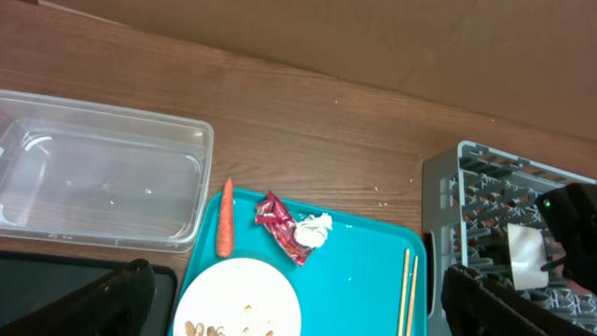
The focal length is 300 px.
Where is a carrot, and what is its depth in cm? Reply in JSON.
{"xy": [225, 241], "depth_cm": 47.9}
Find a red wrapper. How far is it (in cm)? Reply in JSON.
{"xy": [274, 217], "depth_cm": 50.9}
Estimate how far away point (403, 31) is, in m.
0.565
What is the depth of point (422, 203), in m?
0.628
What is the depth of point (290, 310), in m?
0.475
